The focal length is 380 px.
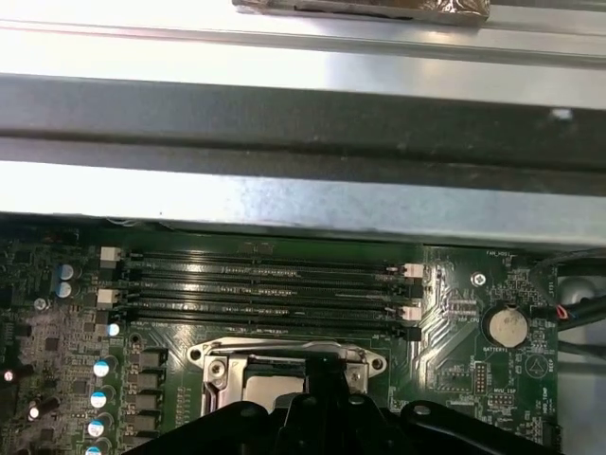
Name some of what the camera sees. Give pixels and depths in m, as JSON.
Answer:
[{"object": "cover", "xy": [222, 364], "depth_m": 0.186}, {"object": "cpu", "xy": [270, 387], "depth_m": 0.185}]

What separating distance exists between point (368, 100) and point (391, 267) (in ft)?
0.50

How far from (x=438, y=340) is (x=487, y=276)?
43mm

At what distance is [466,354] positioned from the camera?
19.6 cm

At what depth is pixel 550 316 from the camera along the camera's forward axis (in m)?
0.19

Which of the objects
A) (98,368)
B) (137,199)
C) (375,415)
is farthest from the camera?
(98,368)

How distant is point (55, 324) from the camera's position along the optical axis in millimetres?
193

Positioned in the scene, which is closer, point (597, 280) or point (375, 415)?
point (375, 415)

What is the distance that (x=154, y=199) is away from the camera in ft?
0.16

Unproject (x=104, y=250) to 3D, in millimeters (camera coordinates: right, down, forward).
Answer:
(-94, 9, 178)

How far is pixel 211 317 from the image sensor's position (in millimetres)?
194

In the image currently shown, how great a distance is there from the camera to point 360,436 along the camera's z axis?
0.308 ft

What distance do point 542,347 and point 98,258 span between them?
238 millimetres

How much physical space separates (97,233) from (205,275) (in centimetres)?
6.2

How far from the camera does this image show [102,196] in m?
0.05

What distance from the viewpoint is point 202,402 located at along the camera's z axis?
7.50 inches

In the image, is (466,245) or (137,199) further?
(466,245)

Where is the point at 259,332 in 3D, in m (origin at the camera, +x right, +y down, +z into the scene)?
(-0.021, 0.052, 0.193)
